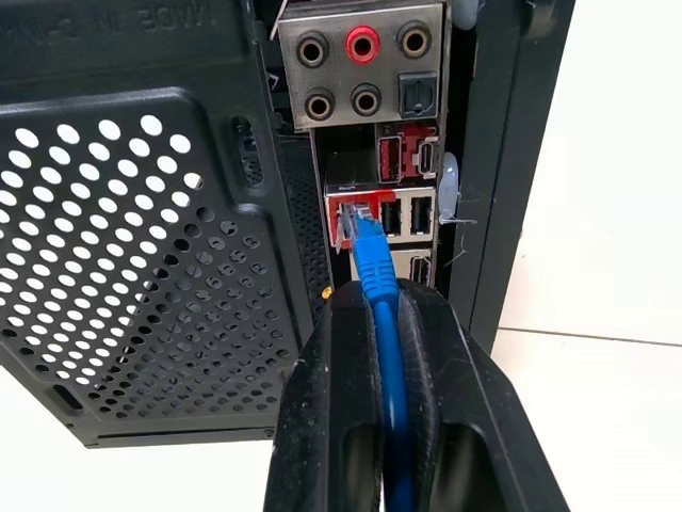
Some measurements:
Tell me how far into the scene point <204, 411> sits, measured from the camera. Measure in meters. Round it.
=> 0.19 m
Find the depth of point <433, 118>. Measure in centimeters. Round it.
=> 11 cm
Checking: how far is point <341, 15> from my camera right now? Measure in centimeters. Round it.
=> 10 cm
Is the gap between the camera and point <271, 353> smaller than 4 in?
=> no
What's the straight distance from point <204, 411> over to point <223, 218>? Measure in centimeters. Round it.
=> 11 cm
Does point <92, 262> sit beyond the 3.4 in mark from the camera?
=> yes
